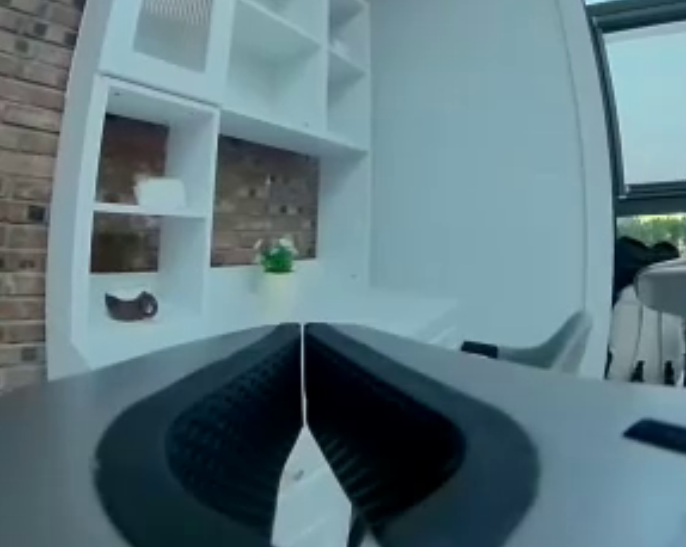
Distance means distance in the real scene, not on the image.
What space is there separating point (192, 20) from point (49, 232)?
2.064 feet

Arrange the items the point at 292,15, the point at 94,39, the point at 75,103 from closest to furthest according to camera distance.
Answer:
the point at 94,39 → the point at 75,103 → the point at 292,15

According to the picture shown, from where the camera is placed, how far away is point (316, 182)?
61.08 inches

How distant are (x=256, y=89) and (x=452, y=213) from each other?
2.893 ft

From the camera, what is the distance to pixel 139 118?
29.55 inches

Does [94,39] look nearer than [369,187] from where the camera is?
Yes

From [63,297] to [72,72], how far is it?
0.514 m

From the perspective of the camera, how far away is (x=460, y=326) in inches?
45.56

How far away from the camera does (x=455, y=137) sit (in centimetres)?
134.3

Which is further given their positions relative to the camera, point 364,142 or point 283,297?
point 364,142

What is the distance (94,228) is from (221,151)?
48.3 centimetres

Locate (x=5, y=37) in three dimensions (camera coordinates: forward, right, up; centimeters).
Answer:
(49.8, -79.2, 48.8)

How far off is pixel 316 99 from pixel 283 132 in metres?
0.174

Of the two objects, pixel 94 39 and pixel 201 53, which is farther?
pixel 201 53

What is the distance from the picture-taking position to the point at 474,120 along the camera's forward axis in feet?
4.244

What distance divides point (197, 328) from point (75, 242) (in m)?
0.299

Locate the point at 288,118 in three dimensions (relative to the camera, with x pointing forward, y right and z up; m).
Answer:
(1.100, -0.179, 0.507)

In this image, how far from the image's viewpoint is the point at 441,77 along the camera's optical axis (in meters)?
1.325

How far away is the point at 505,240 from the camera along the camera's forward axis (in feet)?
4.339

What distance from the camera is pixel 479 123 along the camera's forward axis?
50.76 inches

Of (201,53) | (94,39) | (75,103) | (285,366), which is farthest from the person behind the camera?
(201,53)

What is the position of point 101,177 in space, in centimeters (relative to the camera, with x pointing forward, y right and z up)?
(79.8, -63.0, 21.6)

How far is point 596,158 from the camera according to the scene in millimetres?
1135
